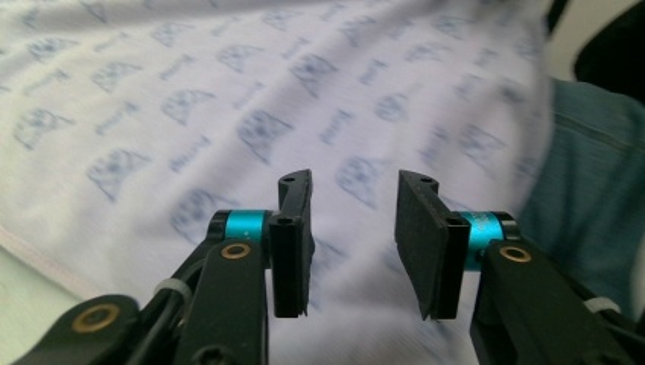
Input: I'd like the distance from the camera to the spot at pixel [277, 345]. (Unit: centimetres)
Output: 12 centimeters.
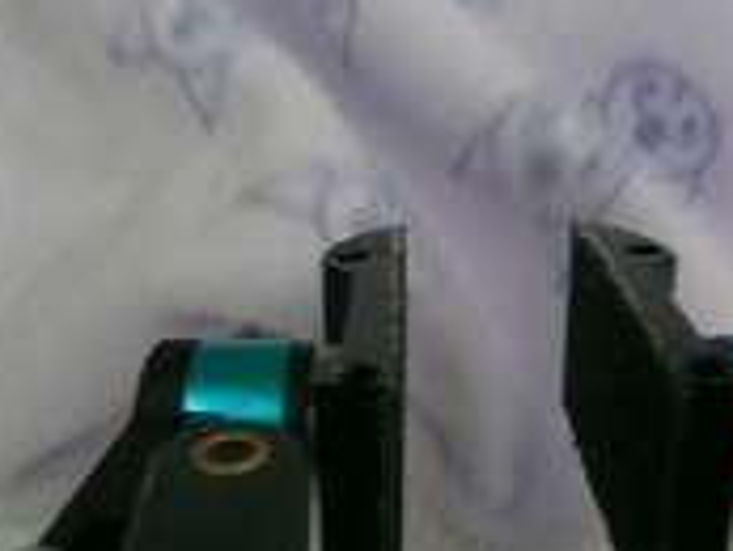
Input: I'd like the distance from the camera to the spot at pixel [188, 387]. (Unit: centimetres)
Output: 8 centimeters.
